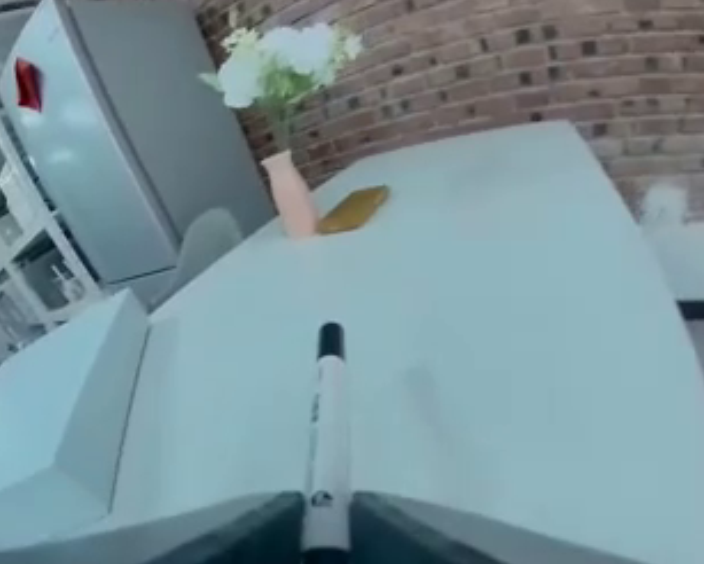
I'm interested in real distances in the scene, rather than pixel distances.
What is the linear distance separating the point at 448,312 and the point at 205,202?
3.276 ft

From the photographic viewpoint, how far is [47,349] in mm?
335

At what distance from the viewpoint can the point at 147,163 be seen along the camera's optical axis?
34.24 inches

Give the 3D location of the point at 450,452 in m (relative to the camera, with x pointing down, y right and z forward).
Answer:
(0.087, 0.052, 0.163)

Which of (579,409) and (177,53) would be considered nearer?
(579,409)

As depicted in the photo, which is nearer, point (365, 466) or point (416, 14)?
point (365, 466)

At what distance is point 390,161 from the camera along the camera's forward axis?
35.75 inches

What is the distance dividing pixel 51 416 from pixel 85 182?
0.999 m

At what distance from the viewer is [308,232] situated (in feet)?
1.773

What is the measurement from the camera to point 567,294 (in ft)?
0.791

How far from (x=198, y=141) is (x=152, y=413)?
1026 millimetres

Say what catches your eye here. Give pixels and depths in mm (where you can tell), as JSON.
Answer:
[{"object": "marker", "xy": [324, 418]}, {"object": "worktop", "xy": [512, 326], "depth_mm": 232}]

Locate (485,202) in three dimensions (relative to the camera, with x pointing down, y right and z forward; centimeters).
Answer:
(-10.6, 17.6, 44.7)

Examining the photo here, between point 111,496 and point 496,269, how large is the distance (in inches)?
14.15

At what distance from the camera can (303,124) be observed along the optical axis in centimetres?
122.4

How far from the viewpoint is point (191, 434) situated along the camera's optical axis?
0.228 metres

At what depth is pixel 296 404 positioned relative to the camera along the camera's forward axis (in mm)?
228
